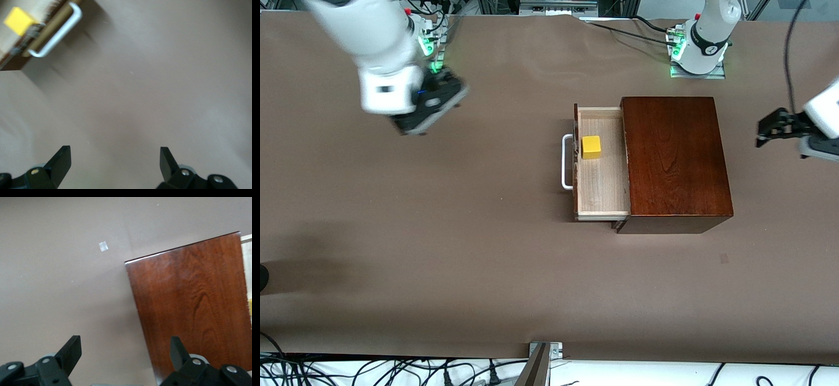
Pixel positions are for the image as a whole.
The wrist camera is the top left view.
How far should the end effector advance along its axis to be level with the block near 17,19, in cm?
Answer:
22.4
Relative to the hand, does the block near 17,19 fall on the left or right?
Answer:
left
